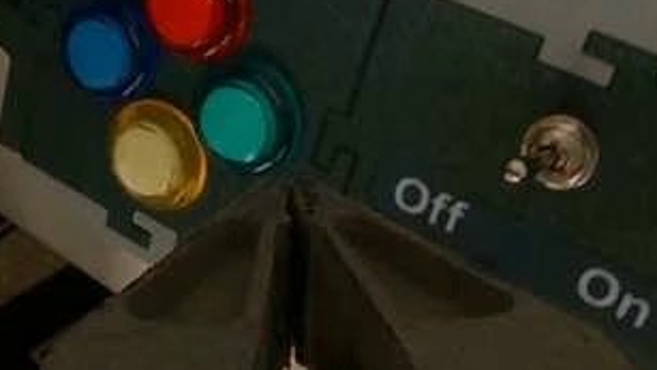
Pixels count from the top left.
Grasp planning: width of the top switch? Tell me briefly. 1.7 cm, roughly.
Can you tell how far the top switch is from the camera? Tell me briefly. 20.3 cm, roughly.
